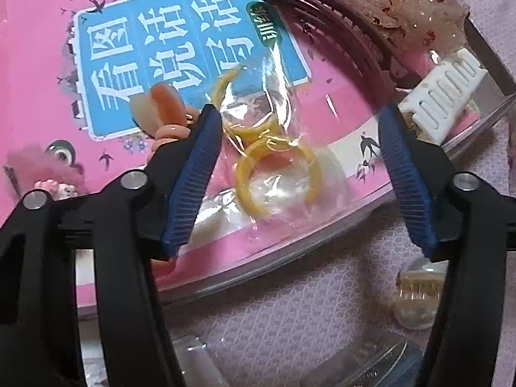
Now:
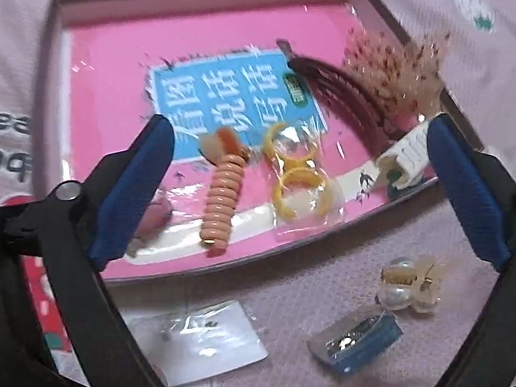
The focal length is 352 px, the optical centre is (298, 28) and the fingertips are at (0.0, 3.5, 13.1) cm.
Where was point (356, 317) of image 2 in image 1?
[366, 344]
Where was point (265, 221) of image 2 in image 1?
[226, 219]
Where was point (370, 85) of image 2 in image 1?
[367, 12]
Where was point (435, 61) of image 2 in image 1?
out of view
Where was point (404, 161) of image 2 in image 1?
[423, 120]
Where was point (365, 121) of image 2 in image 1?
[363, 63]
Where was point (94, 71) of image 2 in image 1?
[9, 25]
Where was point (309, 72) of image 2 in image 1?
out of view
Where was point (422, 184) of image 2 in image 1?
[448, 145]
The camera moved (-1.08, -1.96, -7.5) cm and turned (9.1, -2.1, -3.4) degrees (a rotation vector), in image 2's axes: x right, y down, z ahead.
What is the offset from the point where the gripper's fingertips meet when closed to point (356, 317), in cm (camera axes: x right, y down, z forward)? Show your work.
In image 1: (366, 344)
Lens distortion: too large to triangulate
Depth ≈ 15.7 cm
Right of the camera ≈ 3.5 cm
Down from the camera ≈ 17.5 cm
From the fingertips = (right, down, depth) - fingertips = (3.5, 17.5, 15.7) - (0.0, 3.5, 13.1) = (3.5, 14.0, 2.6) cm
Is that point where the fingertips would close? no
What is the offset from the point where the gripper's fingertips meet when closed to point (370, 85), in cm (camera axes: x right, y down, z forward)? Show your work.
In image 1: (367, 12)
Lens distortion: too large to triangulate
Depth ≈ 26.3 cm
Right of the camera ≈ 5.5 cm
Down from the camera ≈ 4.4 cm
From the fingertips = (right, down, depth) - fingertips = (5.5, 4.4, 26.3) - (0.0, 3.5, 13.1) = (5.5, 0.9, 13.2) cm
Is that point where the fingertips would close? no
